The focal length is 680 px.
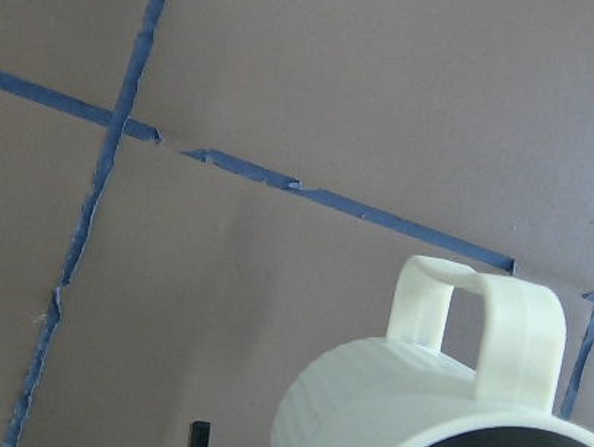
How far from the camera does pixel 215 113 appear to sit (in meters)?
0.429

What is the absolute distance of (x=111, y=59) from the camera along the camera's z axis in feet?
1.324

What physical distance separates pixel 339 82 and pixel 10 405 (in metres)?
0.291

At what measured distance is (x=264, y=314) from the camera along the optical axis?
1.479 ft

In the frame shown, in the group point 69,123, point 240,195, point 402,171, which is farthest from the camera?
point 402,171

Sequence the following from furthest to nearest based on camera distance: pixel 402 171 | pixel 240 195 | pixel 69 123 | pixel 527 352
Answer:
1. pixel 402 171
2. pixel 240 195
3. pixel 69 123
4. pixel 527 352

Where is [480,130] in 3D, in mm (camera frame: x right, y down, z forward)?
(132, -67, 498)

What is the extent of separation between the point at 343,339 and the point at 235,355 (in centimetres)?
7.8

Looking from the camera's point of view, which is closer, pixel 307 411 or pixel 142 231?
pixel 307 411

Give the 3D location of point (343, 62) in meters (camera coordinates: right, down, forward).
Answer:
(0.031, -0.108, 0.456)

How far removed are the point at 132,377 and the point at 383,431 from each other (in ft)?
0.852

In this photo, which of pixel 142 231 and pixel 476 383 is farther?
pixel 142 231

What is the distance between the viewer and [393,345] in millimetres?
262

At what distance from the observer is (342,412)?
222mm

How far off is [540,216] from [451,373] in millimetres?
318

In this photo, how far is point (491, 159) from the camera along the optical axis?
503 mm

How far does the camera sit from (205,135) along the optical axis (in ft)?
1.402

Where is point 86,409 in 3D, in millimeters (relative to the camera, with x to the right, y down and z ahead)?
(-130, 115, 415)

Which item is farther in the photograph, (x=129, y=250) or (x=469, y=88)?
(x=469, y=88)

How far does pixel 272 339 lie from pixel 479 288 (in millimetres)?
240

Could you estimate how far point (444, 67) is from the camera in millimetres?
483

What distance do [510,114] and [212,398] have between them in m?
0.293

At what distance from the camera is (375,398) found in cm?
22.1
